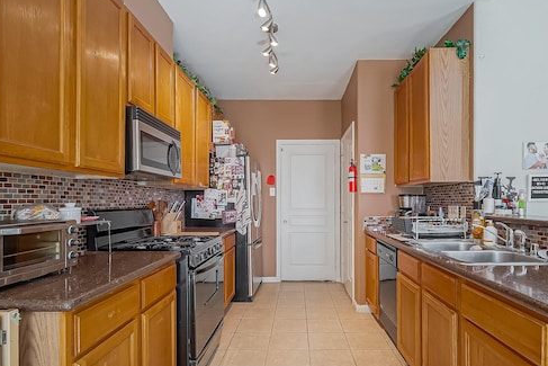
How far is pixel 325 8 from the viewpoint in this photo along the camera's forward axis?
102 inches

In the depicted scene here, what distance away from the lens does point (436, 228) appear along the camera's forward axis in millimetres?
2697

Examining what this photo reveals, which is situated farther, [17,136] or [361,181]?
[361,181]

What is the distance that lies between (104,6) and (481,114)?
2.58 meters

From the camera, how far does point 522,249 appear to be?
1954 mm

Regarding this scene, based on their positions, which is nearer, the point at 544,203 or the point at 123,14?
the point at 123,14

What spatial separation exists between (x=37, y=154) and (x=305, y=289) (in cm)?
379

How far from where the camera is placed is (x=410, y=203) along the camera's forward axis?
11.2ft

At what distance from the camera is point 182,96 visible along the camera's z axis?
10.3 feet

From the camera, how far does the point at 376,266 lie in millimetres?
3226

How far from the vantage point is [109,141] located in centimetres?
191

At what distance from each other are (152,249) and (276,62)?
2047 millimetres

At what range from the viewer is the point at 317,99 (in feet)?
16.4

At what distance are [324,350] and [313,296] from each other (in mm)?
1504

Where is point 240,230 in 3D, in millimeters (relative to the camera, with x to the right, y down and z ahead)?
(-382, 544, 4083)

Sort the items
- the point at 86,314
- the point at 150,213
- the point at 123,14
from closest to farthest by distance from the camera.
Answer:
the point at 86,314 → the point at 123,14 → the point at 150,213

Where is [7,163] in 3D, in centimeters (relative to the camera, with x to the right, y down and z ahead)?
(-96, -7, 132)

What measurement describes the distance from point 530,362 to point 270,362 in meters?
1.90

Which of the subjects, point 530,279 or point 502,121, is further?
point 502,121

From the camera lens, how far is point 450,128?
2620mm

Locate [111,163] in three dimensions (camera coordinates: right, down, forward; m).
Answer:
(-0.87, -0.11, 1.94)

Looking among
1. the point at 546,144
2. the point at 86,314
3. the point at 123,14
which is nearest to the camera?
the point at 86,314

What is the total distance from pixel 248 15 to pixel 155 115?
1.07 metres
